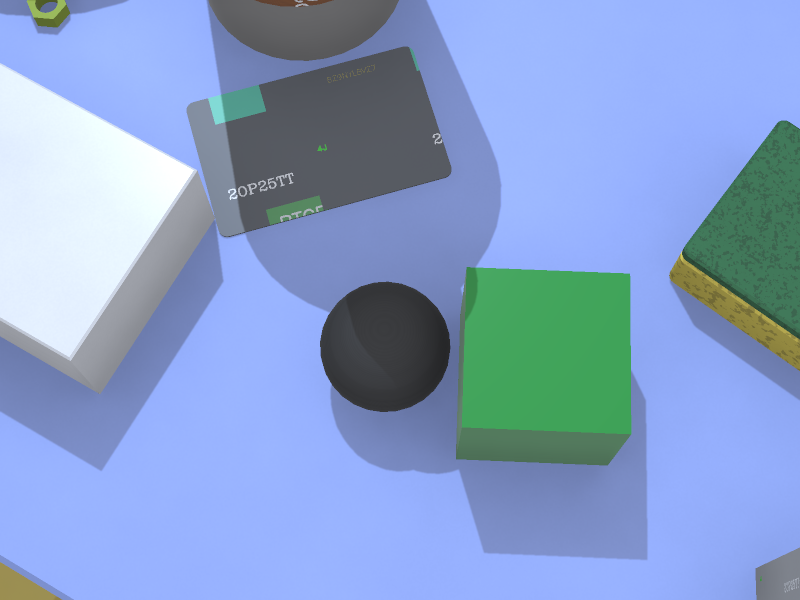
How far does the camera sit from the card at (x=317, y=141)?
50.2 centimeters
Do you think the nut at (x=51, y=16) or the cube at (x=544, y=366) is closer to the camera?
the cube
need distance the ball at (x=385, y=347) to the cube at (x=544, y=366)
5.0 centimeters
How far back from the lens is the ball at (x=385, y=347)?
43.6 centimeters
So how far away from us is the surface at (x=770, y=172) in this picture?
46.6 centimeters
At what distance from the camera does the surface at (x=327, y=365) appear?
44.9 centimeters
